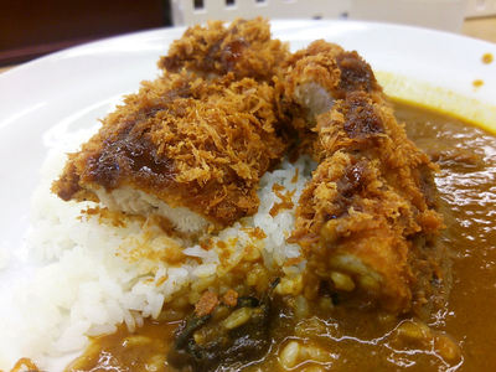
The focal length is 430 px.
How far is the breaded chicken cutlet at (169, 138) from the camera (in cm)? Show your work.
Edge pixels: (264, 19), (97, 201)
Actual size: about 12.1 cm
Apparent size = sqrt((264 - 97)^2 + (201 - 19)^2) = 247 px
Distance = focal length * actual size / apparent size = 430 * 12.1 / 247 = 21.1 cm
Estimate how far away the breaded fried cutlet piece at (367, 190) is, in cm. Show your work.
Edge pixels: (368, 93), (368, 300)
Actual size: about 8.2 cm
Apparent size = 300 - 93 = 207 px
Distance = focal length * actual size / apparent size = 430 * 8.2 / 207 = 17.0 cm
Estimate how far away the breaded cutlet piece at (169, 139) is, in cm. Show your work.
Edge pixels: (54, 190), (275, 90)
Actual size: about 10.7 cm
Apparent size = sqrt((275 - 54)^2 + (190 - 90)^2) = 243 px
Distance = focal length * actual size / apparent size = 430 * 10.7 / 243 = 18.9 cm
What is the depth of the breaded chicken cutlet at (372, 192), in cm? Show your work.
Edge pixels: (355, 52), (369, 300)
Actual size: about 10.7 cm
Apparent size = sqrt((369 - 355)^2 + (300 - 52)^2) = 248 px
Distance = focal length * actual size / apparent size = 430 * 10.7 / 248 = 18.6 cm
